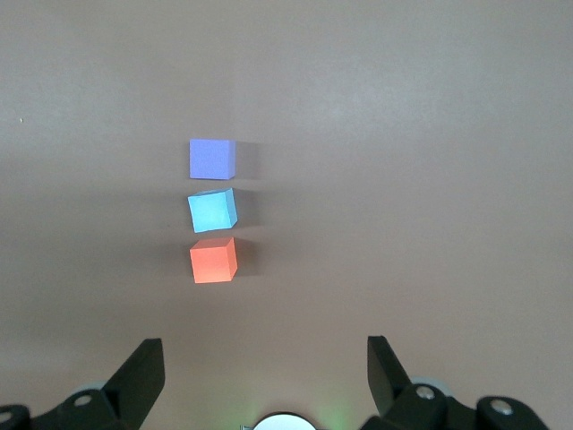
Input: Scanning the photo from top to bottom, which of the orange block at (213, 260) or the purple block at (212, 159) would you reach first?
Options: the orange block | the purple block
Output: the purple block
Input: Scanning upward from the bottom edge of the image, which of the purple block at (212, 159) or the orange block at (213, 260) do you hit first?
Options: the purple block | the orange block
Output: the orange block
